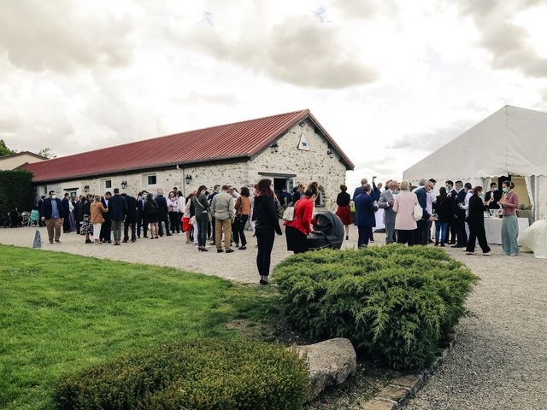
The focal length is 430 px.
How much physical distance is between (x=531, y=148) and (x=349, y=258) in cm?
1107

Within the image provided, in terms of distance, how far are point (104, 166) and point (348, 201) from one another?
19.1 m

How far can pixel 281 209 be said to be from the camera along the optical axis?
18.0m

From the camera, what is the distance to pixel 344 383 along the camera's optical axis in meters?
3.74

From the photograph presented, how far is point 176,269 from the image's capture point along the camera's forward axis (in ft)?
28.0

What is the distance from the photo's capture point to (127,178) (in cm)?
2434

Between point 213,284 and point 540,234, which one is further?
point 540,234

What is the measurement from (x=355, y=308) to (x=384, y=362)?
578mm

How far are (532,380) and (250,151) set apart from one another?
1546cm

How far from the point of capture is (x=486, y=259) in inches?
414

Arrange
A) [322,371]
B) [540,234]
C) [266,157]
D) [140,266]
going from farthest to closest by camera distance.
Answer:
[266,157] → [540,234] → [140,266] → [322,371]

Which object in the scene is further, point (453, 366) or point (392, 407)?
point (453, 366)

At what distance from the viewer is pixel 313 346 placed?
3.89m

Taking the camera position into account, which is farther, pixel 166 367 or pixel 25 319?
pixel 25 319

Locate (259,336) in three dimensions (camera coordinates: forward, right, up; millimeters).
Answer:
(4629, -153, -1429)

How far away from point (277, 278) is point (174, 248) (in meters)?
8.42

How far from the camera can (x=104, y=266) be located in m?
8.59

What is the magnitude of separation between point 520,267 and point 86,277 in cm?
881

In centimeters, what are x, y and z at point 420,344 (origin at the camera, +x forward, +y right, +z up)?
(384, 131, -125)

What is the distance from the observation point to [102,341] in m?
4.38

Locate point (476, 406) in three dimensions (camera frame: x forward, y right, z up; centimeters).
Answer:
(338, 161, -159)

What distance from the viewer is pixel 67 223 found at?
2045cm

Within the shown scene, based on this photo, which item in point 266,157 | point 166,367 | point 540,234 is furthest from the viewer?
point 266,157
